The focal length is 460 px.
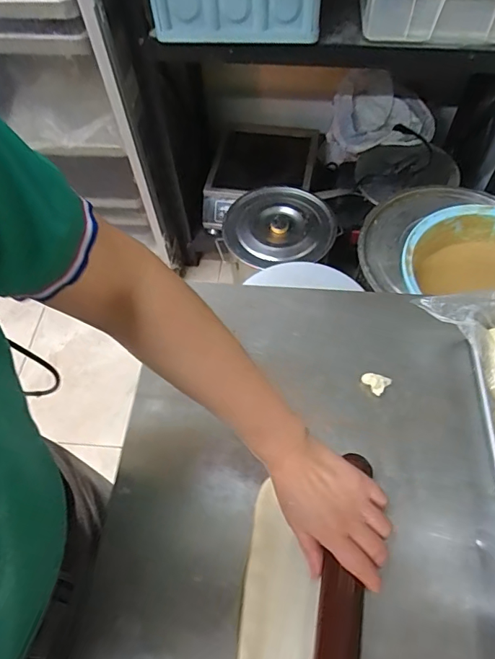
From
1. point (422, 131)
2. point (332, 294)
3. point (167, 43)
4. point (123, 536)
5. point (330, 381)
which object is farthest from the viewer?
point (422, 131)

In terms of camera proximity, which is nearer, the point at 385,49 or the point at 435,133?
the point at 385,49

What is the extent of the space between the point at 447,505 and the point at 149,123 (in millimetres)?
1176

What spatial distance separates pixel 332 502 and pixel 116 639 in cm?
23.6

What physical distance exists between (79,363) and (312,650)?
1.324 m

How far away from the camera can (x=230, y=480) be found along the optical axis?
49.5cm

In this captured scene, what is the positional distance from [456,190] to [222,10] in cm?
72.0

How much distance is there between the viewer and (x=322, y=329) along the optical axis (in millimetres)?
591

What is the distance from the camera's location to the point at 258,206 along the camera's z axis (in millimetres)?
1346

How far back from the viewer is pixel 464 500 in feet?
1.532

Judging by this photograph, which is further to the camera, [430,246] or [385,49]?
[430,246]

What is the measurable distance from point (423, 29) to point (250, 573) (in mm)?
1088

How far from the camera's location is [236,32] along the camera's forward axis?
104.5cm

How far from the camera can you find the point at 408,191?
50.05 inches

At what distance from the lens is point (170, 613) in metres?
0.432

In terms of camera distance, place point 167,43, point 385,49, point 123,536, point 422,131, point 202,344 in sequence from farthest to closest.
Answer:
1. point 422,131
2. point 167,43
3. point 385,49
4. point 123,536
5. point 202,344

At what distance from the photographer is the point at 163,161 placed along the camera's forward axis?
1344 millimetres

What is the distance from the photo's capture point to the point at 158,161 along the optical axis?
52.19 inches

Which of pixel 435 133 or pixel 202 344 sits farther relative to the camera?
pixel 435 133

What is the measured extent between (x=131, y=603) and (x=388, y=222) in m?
1.067

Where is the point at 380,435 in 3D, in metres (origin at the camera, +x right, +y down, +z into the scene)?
(0.151, 0.120, 0.506)

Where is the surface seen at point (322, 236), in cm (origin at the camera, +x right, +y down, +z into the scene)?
(21.1, -25.8, 128.4)

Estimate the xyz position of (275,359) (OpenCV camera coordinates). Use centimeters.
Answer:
(3.5, 3.8, 56.5)
